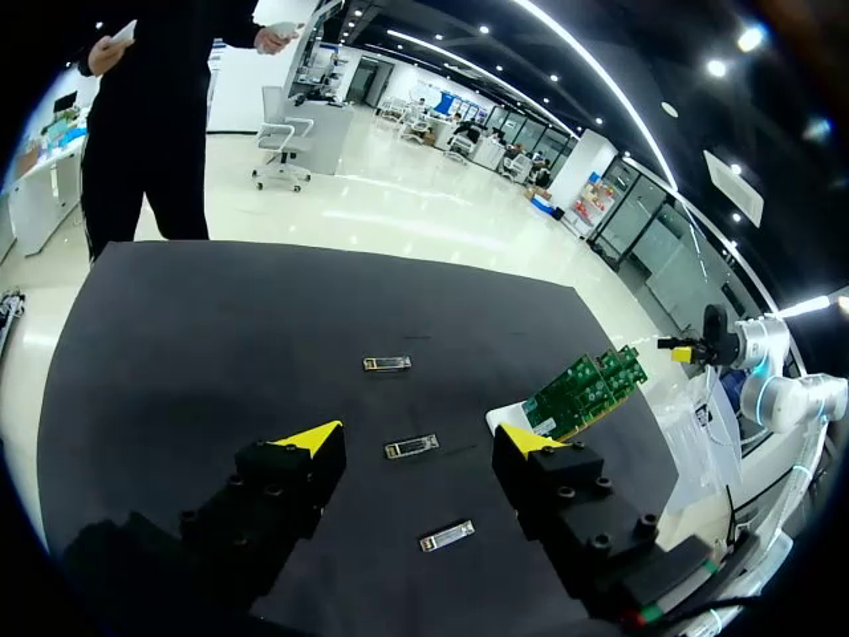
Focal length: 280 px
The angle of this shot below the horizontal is 41 deg.
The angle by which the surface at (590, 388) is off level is 88 deg.
